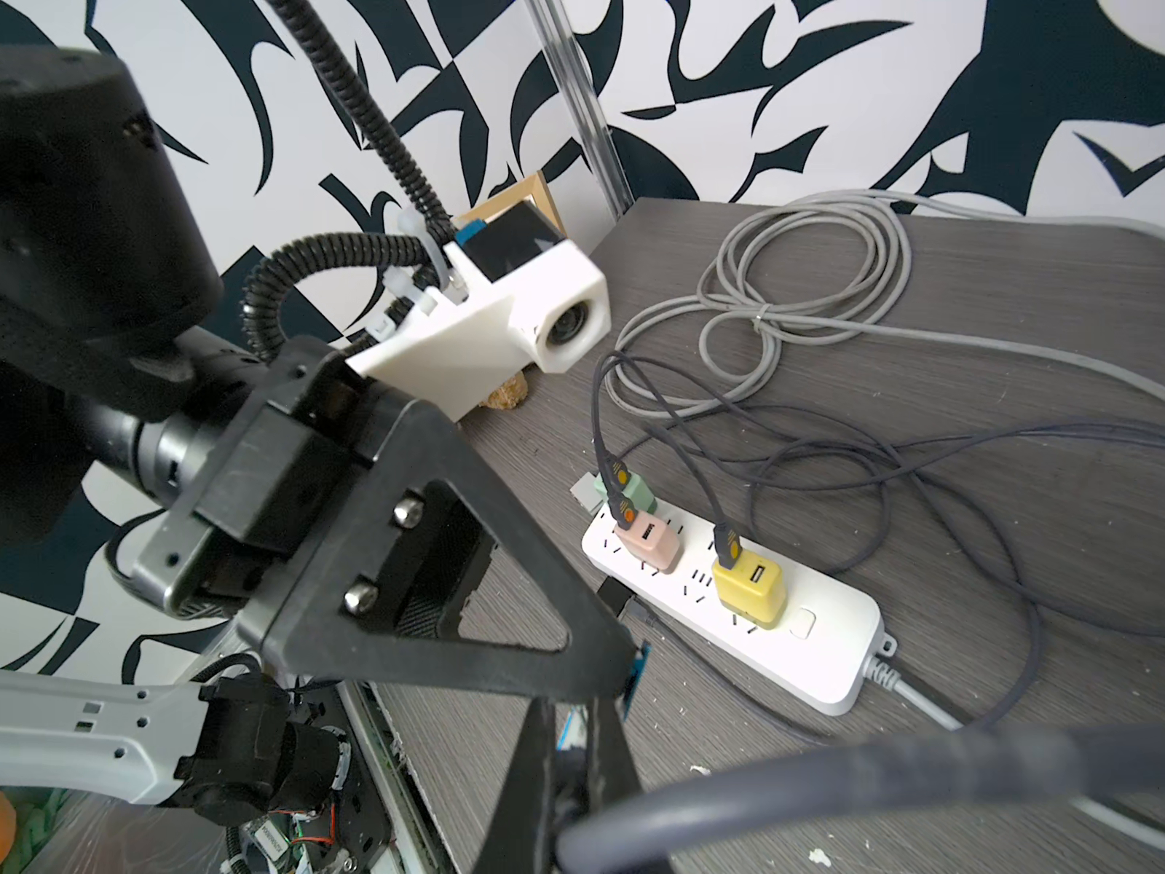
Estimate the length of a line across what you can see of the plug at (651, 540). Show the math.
Physical size ≈ 4.2 cm
Opposite edges: (628, 527), (677, 554)
Size in pixels = sqrt((677 - 628)^2 + (554 - 527)^2) = 56 px
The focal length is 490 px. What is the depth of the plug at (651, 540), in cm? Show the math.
Distance from the camera = focal length * physical size / size in pixels = 490 * 4.2 / 56 = 36.8 cm
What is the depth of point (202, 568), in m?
0.107
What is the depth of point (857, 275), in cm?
49.0
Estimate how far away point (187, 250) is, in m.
0.139
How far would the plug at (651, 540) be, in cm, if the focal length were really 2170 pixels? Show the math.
Distance from the camera = focal length * physical size / size in pixels = 2170 * 4.2 / 56 = 162.8 cm
